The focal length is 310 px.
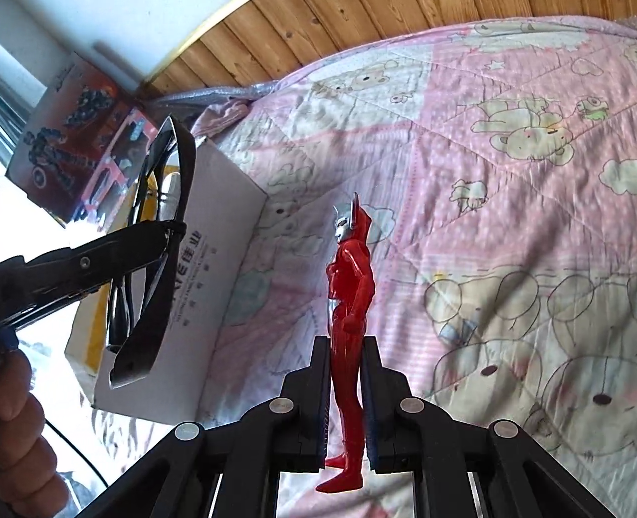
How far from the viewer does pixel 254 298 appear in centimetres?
32.2

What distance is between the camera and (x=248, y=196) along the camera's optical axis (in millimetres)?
372

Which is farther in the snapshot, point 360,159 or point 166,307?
point 360,159

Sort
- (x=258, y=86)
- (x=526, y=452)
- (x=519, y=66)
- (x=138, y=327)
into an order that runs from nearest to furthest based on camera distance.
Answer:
(x=526, y=452), (x=138, y=327), (x=519, y=66), (x=258, y=86)

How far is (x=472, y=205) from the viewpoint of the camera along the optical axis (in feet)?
0.761

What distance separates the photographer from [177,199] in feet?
0.444

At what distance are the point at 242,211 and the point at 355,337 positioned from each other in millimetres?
287

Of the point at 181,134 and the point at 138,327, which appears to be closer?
the point at 138,327

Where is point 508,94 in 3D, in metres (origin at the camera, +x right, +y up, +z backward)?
(0.210, 0.190, -0.263)

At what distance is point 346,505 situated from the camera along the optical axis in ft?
0.548

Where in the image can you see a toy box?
(81, 135)

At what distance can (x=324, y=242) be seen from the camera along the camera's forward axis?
0.303m

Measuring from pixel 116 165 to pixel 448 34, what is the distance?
830 millimetres

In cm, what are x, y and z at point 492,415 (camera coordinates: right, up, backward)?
(10.6, -9.8, -15.1)

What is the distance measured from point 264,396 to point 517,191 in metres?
0.281

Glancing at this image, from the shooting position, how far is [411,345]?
8.14 inches

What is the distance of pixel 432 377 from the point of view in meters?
0.186

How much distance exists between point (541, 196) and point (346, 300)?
19.4 cm
